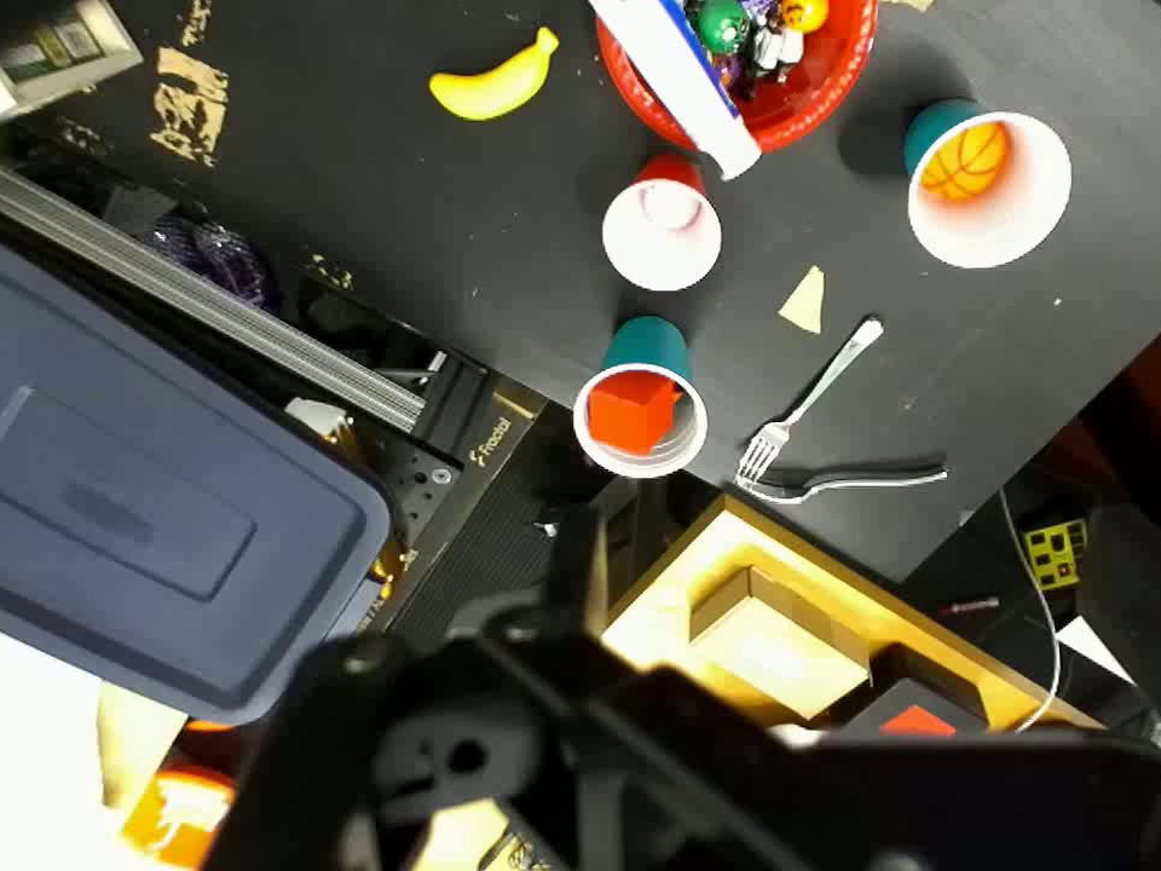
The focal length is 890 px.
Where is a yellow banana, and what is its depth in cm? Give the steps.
Location: (480, 94)
Edges: (442, 106), (549, 59)
Size in the image = sqrt((549 - 442)**2 + (106 - 59)**2) = 117 px
True size ~ 8.2 cm
Distance = focal length * true size / size in the image = 890 * 8.2 / 117 = 62.4 cm
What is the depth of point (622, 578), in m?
1.304
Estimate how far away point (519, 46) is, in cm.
62.7
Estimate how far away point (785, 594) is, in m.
0.843
